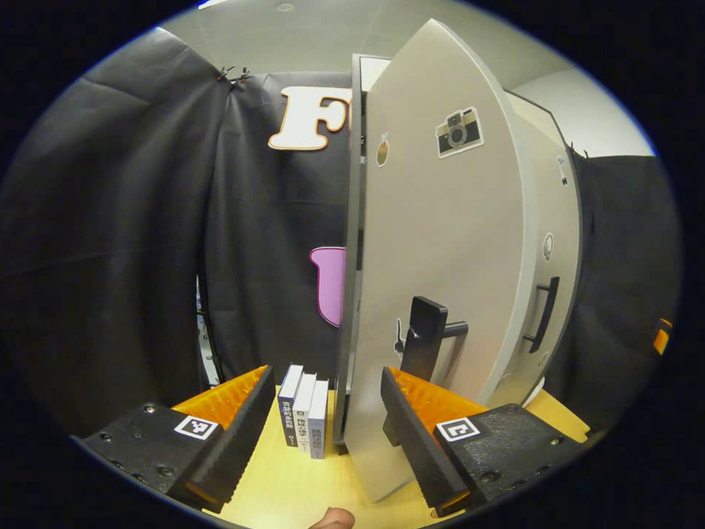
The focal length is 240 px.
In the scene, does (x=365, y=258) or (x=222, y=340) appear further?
(x=222, y=340)

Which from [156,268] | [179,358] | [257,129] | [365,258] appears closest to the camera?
[365,258]

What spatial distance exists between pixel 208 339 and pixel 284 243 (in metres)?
0.42

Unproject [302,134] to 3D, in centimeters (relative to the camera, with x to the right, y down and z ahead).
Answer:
(-13.7, -43.6, 58.4)

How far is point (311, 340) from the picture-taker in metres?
0.71

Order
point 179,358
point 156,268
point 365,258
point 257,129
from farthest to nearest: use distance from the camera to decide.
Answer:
point 257,129 > point 179,358 > point 156,268 > point 365,258

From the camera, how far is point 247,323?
0.66 m

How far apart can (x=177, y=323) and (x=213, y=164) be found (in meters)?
0.52

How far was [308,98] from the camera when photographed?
0.57 meters

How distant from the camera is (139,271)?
324 mm

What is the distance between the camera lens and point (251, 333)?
0.67 metres

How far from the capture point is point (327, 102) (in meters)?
0.59

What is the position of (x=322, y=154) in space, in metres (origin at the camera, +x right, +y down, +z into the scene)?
(-0.083, -0.367, 0.617)

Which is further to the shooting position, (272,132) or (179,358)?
(272,132)

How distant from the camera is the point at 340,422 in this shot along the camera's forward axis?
1.191 feet

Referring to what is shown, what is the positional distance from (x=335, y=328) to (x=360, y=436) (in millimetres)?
437

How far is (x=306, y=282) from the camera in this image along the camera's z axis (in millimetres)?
681

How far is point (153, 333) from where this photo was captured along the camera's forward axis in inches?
13.90

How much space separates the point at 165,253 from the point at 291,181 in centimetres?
41.1

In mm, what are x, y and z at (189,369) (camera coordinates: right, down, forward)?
(-444, 331, 470)

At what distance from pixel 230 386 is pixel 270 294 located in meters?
0.60

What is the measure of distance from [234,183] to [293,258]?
316 millimetres
